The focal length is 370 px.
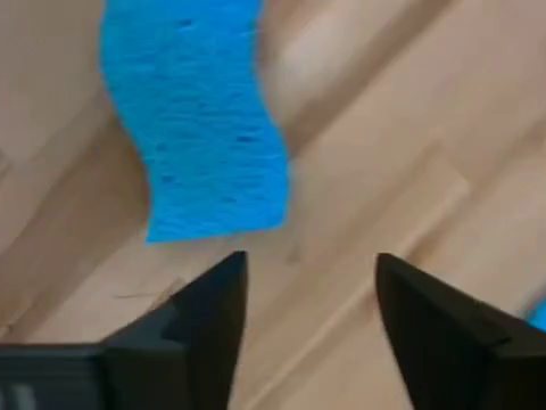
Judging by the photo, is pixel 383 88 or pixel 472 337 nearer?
pixel 472 337

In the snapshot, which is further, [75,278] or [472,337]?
[75,278]

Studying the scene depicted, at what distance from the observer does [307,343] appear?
8.53 inches

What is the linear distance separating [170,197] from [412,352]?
0.120 meters

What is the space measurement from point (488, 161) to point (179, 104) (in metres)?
0.181

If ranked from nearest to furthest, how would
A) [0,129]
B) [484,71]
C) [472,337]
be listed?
[472,337] < [0,129] < [484,71]

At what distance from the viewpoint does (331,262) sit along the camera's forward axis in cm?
20.9

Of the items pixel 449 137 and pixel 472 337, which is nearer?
pixel 472 337

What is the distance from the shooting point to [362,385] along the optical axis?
0.760ft

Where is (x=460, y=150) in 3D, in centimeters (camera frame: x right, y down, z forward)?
(11.0, -3.2, 21.3)

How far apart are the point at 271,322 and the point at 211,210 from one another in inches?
3.14

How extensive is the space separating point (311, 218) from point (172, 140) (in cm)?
8.3

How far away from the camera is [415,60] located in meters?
0.196

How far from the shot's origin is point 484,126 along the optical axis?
0.213 metres

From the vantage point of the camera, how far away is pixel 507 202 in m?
0.227

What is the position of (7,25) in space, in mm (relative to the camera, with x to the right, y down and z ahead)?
(-111, -75, 156)

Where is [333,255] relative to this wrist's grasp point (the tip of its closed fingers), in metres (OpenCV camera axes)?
(0.021, 0.009, 0.100)

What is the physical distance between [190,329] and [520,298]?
0.262 meters

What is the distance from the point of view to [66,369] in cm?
3.6

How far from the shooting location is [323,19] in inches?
7.16

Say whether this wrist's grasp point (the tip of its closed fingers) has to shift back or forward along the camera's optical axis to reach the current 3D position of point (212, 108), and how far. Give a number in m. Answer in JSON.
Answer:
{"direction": "forward", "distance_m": 0.054}

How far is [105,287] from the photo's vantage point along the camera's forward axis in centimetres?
18.6

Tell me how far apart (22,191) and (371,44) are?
0.601ft

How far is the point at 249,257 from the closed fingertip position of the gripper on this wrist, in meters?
0.094

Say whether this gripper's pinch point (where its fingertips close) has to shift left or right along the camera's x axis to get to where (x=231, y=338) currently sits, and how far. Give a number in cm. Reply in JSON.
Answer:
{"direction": "left", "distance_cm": 2.3}

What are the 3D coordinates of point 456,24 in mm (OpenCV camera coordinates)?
(100, -98, 197)

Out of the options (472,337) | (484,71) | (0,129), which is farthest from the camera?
(484,71)
